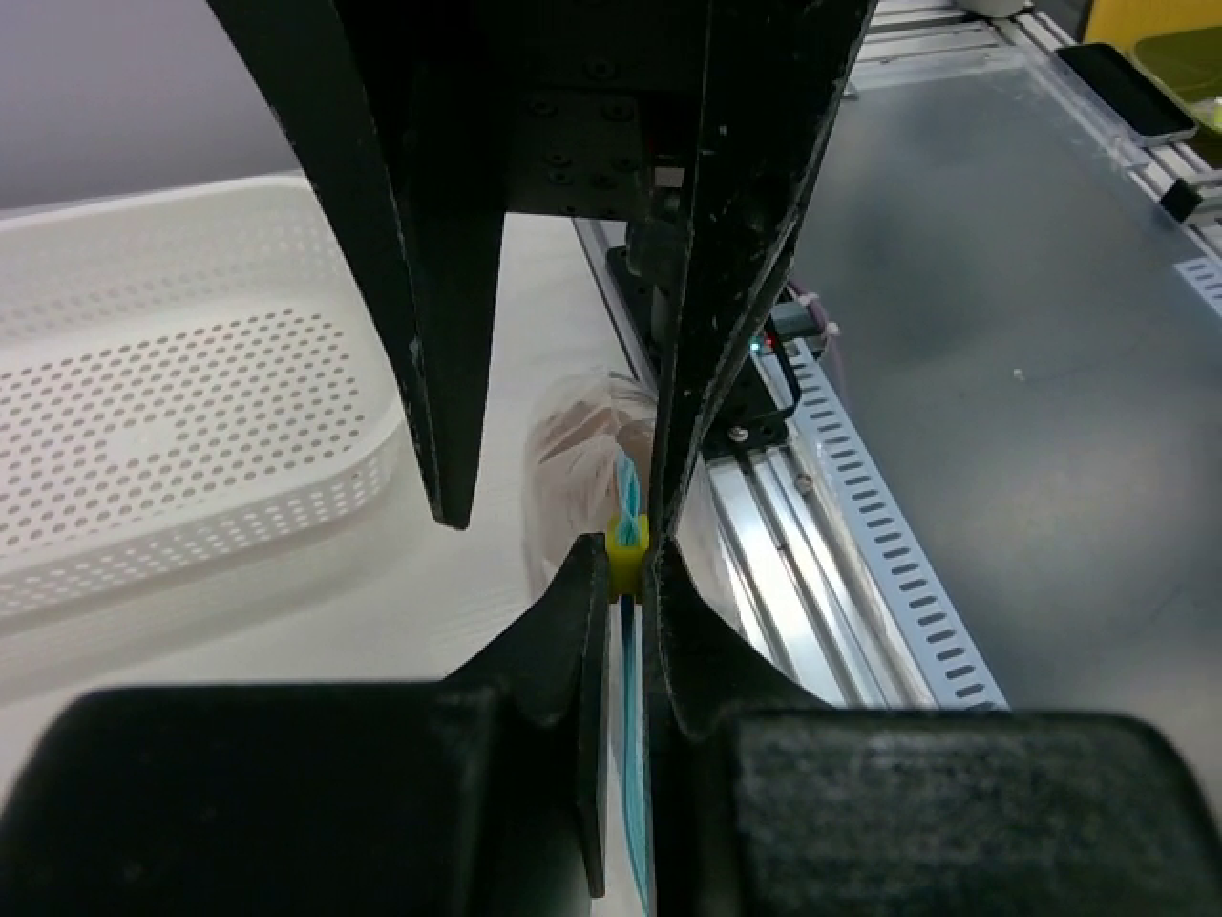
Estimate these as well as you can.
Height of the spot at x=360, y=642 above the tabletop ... 0.00 metres
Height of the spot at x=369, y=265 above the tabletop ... 0.31 metres
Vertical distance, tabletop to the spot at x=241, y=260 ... 0.04 metres
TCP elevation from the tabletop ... 0.27 metres
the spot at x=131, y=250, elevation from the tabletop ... 0.06 metres
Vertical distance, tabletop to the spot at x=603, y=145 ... 0.32 metres
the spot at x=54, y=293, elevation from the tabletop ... 0.04 metres
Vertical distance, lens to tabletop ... 0.41 metres
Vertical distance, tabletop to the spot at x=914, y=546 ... 0.00 metres
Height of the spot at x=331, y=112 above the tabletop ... 0.34 metres
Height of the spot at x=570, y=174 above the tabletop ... 0.30 metres
